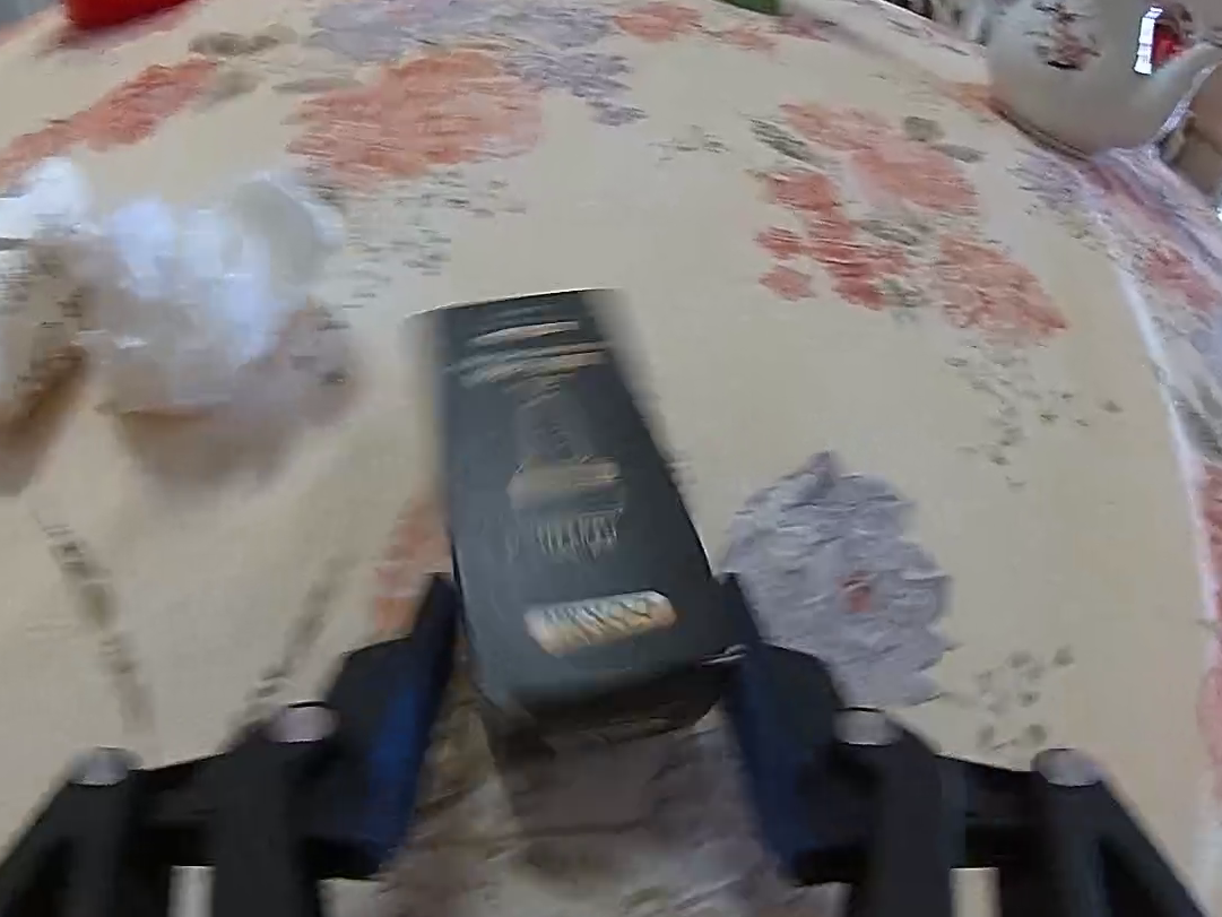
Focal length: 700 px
Depth estimate for the floral cloth located at (1007, 434), please. No need to be exact. Answer: Looks like 8 in.
Depth estimate for the black box, please. No need to be exact. Answer: Around 4 in.
With the gripper opened to 0.94 in, will the black box fit between the fingers? Answer: Nope
